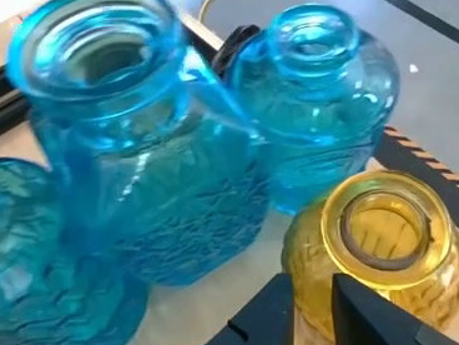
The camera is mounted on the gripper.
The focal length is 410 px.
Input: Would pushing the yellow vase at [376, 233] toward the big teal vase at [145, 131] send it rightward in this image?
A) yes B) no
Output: B)
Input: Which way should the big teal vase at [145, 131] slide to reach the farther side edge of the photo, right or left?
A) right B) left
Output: A)
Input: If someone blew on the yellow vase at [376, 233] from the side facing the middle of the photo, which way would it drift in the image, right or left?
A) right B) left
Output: A)
